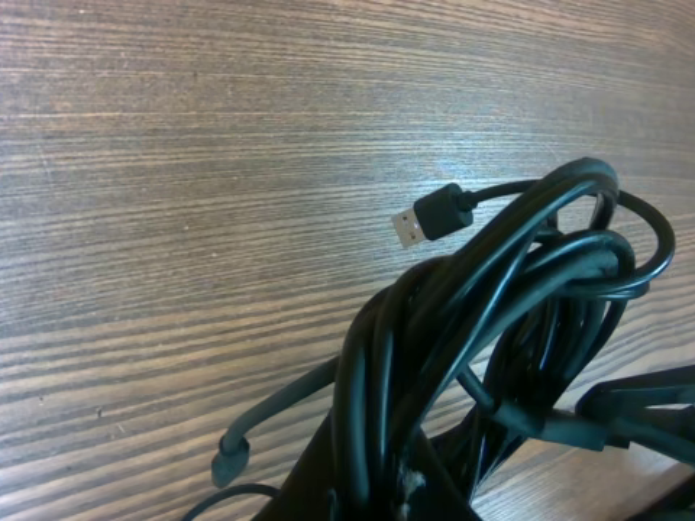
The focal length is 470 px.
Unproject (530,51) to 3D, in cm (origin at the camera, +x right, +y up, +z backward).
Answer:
(10.5, 12.0, -26.2)

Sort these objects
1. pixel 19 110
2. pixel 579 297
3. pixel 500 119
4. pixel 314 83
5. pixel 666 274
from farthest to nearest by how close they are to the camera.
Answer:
pixel 666 274
pixel 500 119
pixel 314 83
pixel 19 110
pixel 579 297

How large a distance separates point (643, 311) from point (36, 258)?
1.204ft

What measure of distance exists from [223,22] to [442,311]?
0.161m

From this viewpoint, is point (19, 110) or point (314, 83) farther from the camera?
point (314, 83)

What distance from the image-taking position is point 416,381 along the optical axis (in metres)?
0.081

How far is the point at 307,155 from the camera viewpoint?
8.21 inches

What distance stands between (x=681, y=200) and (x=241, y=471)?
0.359 metres

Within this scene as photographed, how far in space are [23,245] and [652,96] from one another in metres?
0.375

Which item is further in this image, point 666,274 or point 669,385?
point 666,274

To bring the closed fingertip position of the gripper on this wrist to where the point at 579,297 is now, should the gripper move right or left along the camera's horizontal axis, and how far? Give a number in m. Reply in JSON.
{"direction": "right", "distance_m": 0.050}

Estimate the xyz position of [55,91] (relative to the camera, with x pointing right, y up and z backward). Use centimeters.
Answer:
(-10.0, 5.8, -16.7)

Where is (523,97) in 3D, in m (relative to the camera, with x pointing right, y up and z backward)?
(0.101, 0.093, -0.262)

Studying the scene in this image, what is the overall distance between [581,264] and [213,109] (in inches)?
5.91

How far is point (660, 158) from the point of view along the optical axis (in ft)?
1.071

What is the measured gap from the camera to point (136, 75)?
177 mm

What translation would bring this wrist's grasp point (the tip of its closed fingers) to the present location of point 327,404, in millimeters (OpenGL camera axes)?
(-14, -34, -127)

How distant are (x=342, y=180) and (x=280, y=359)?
0.086 metres

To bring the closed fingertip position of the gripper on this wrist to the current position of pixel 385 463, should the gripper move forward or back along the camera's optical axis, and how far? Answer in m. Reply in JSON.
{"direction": "back", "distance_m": 0.028}

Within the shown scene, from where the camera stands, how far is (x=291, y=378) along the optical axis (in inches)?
8.42

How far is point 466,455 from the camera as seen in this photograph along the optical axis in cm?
12.3

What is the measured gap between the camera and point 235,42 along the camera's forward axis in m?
0.191

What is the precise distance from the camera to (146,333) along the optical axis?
0.186m

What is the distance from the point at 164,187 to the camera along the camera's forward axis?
0.184m

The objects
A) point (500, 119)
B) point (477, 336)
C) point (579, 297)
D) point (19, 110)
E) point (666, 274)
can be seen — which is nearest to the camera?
point (477, 336)

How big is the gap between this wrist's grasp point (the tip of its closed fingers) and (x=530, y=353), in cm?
5.5

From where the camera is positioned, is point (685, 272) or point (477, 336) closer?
point (477, 336)
